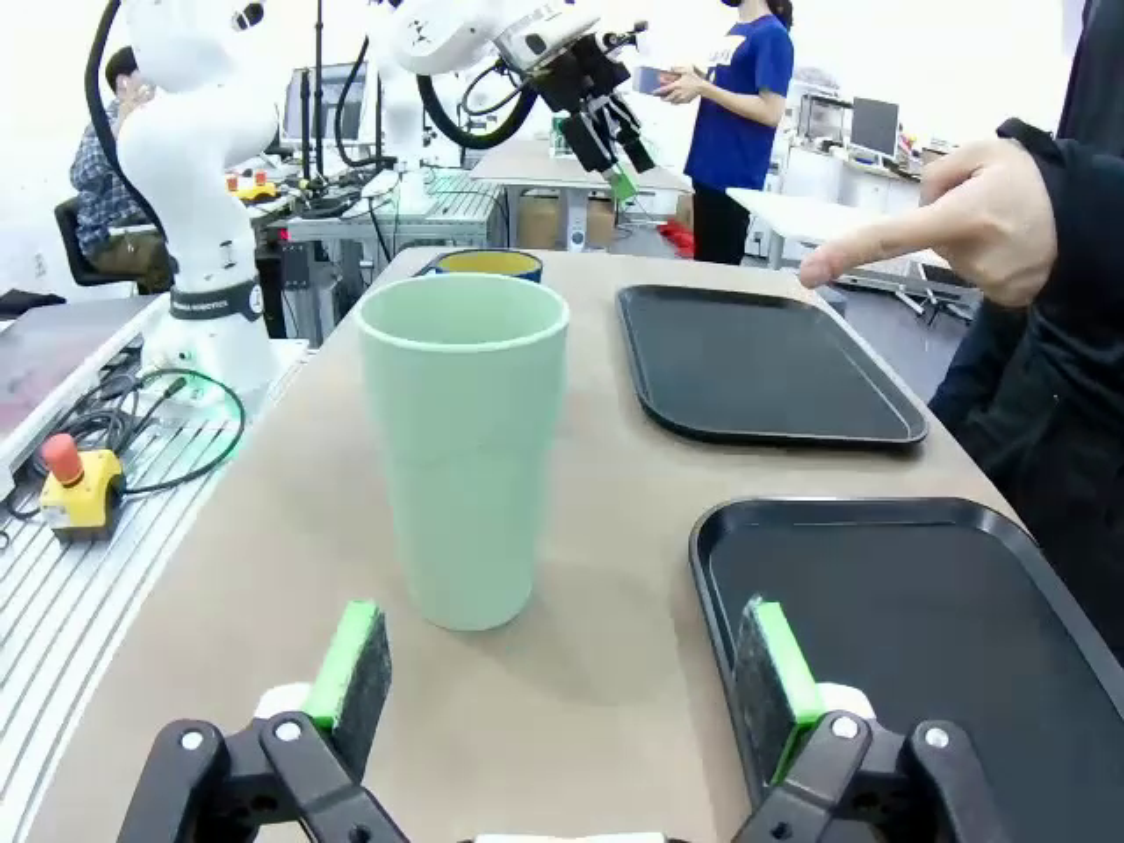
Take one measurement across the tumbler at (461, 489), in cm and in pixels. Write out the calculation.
True size ≈ 17.5 cm
Opposite edges: (461, 273), (461, 631)
Size in the image = 631 - 273 = 358 px
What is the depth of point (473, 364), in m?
0.221
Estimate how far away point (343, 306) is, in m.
2.123
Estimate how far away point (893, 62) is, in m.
3.906
